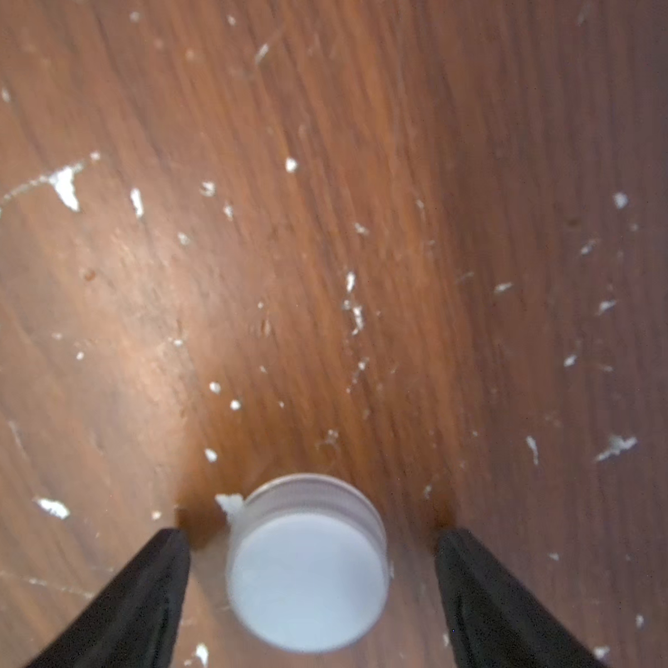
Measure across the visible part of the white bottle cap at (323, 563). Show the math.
Real size ≈ 3.8 cm
Endpoints: (227, 563), (387, 563)
Size in pixels = 387 - 227 = 160 px
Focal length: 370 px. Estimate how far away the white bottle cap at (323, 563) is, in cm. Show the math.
Distance = focal length * real size / size in pixels = 370 * 3.8 / 160 = 8.8 cm
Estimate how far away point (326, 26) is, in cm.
7.3
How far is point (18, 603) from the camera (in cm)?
10.4
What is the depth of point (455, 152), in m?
0.08
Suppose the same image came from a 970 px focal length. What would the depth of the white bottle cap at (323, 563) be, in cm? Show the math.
Distance = focal length * real size / size in pixels = 970 * 3.8 / 160 = 23.0 cm
